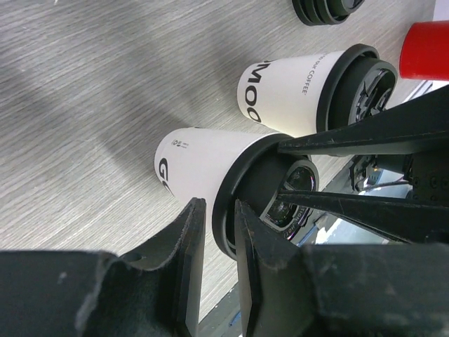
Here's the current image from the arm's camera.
The camera depth at the black sip lid near (x=312, y=12) is 29.7 cm.
From the hand's current position, the black sip lid near (x=312, y=12) is to the right.
